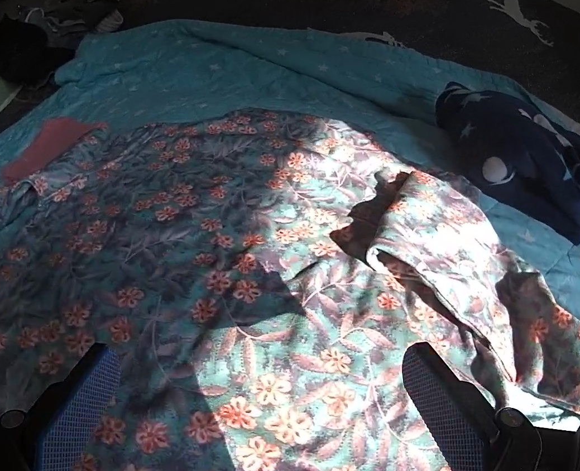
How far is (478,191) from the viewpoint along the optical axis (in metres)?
0.310

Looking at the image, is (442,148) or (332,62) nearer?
(442,148)

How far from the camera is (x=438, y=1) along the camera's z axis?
2.684 feet

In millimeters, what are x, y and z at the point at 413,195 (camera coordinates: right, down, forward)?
(107, -35, 283)

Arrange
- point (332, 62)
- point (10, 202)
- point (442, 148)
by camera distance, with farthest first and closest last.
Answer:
point (332, 62)
point (442, 148)
point (10, 202)

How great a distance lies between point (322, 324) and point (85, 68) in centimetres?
104.0

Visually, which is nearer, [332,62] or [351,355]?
[351,355]

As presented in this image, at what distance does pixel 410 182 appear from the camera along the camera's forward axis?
30.4 centimetres

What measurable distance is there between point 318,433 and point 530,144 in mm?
345

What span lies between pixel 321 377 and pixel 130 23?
129.4 centimetres

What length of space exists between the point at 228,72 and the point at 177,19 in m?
0.445

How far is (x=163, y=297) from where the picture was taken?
212 mm

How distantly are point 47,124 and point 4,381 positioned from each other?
62.0 centimetres

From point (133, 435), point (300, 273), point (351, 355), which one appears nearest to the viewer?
point (133, 435)

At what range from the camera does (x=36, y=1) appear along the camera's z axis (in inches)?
72.37

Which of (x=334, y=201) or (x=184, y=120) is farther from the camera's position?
(x=184, y=120)

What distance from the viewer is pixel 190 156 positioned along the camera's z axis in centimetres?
36.8

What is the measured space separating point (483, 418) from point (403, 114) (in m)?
0.706

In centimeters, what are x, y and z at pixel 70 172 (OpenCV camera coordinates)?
(-23.4, -7.0, 31.3)

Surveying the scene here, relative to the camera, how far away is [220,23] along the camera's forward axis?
0.859 meters

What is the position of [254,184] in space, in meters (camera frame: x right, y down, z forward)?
(-0.033, -0.048, 0.324)

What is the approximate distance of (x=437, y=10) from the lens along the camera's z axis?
2.672 feet

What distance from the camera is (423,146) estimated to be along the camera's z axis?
42.3 cm
